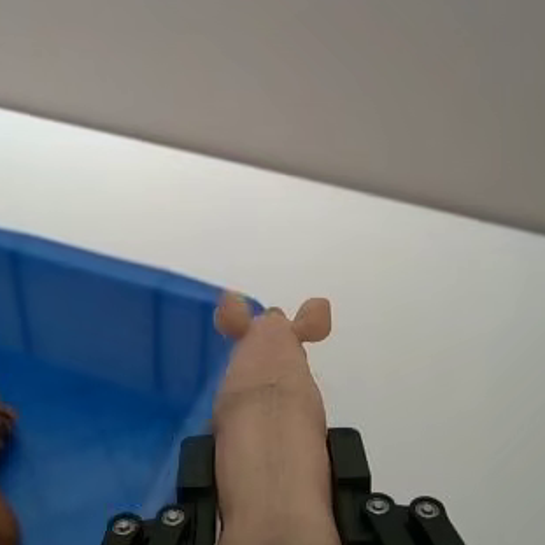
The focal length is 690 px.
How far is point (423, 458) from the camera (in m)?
0.334
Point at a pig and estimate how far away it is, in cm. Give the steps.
Pixel: (268, 419)
Edge pixels: (216, 448), (325, 448)
Span in pixels = 325 − 216 = 109 px
Actual span ≈ 2.5 cm
Depth = focal length × actual span ÷ span in pixels = 690 × 2.5 ÷ 109 = 15.8 cm
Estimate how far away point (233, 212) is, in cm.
48.7
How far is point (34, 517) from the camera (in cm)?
28.8
